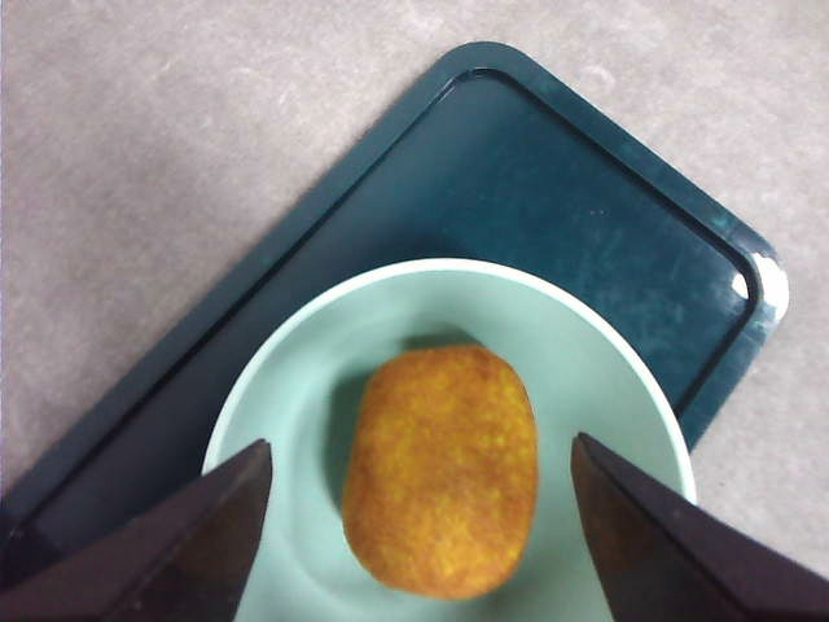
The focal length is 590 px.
**Question:** Which horizontal direction does the teal bowl at pixel (x=261, y=390) take toward the yellowish fruit in this image, right or left?
**Answer:** right

**Question:** With a forward move of 1.2 centimetres, do the fingertips end up short of where they'd be level with the yellowish fruit? (yes/no)
**Answer:** yes

